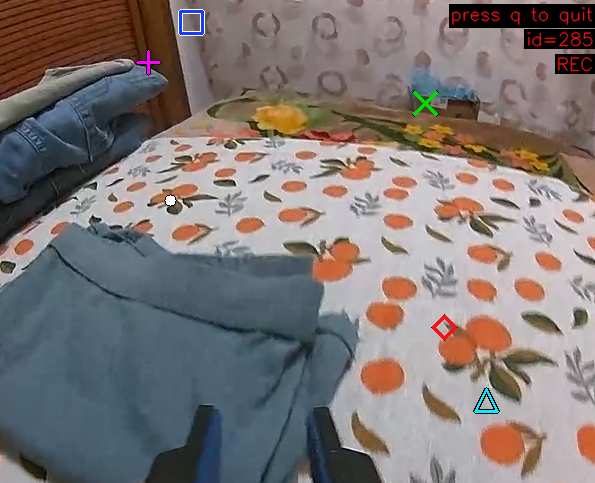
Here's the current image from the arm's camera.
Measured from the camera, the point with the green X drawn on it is 1.78 m away.
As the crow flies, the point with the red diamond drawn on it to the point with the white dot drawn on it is 0.26 m.
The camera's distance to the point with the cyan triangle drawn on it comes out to 0.18 m.
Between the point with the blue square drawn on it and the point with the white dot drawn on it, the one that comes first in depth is the point with the white dot drawn on it.
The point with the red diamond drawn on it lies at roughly 0.22 m from the camera.
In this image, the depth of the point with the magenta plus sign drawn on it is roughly 1.34 m.
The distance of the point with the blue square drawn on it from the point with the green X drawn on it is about 1.42 m.
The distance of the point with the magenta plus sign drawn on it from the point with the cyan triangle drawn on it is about 1.51 m.
